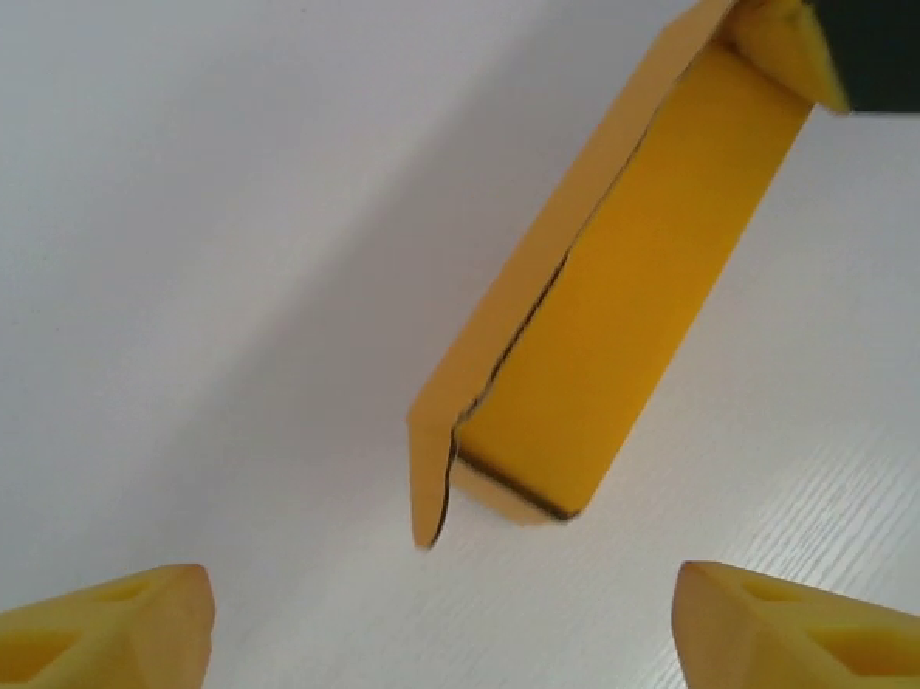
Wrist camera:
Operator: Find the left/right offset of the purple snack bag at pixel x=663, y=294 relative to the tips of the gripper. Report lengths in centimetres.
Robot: Not found
